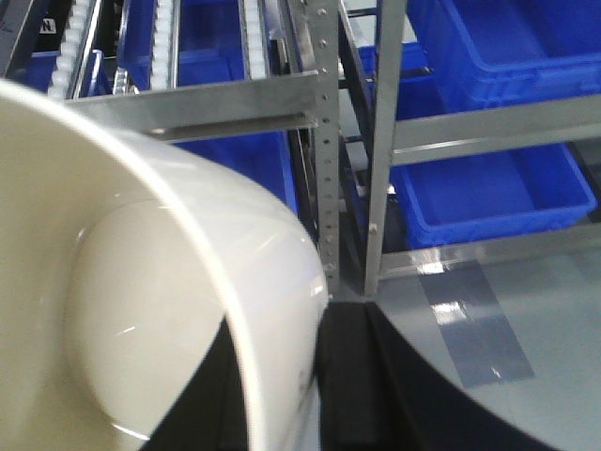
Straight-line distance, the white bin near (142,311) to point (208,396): 10 centimeters.
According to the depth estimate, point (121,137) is 9 centimeters from the camera.
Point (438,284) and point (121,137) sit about 122 centimeters from each other.
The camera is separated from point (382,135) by 85 centimeters.
